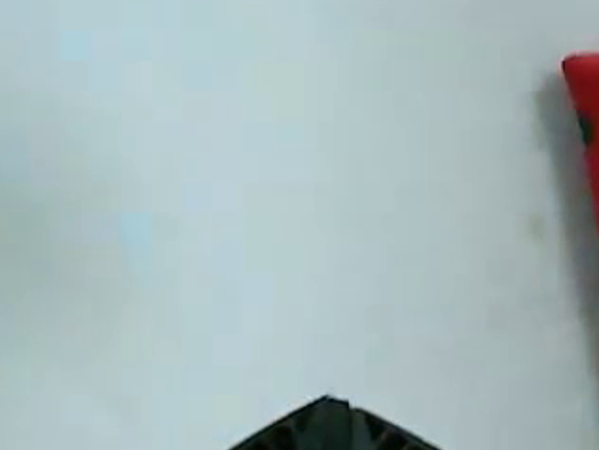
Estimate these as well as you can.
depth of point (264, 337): 219 millimetres
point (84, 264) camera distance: 221 millimetres
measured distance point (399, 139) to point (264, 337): 60 millimetres
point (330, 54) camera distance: 208 millimetres
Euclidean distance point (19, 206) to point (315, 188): 73 millimetres
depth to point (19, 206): 221 millimetres
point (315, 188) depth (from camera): 212 millimetres
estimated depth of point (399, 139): 208 millimetres
